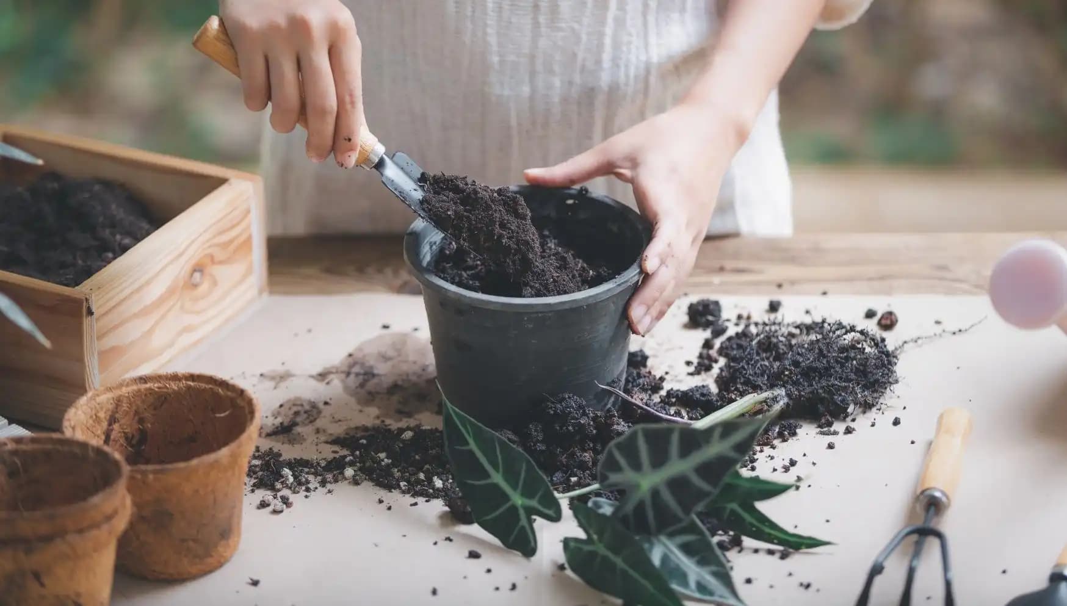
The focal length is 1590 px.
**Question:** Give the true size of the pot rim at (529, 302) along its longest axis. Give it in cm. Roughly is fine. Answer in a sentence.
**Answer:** The longest visible dimension of the pot rim at (529, 302) is 14cm.

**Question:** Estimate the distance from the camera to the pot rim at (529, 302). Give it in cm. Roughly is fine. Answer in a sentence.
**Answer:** The pot rim at (529, 302) appears at a camera distance of 99cm.

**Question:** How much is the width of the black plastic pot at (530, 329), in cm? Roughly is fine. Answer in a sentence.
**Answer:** The black plastic pot at (530, 329) measures 16cm across.

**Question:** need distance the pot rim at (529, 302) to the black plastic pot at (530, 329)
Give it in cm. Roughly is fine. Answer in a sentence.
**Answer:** The real-world distance between the pot rim at (529, 302) and the black plastic pot at (530, 329) is approximately 2cm.

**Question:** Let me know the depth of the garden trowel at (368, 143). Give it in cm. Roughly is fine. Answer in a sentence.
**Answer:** The depth of the garden trowel at (368, 143) is 105cm.

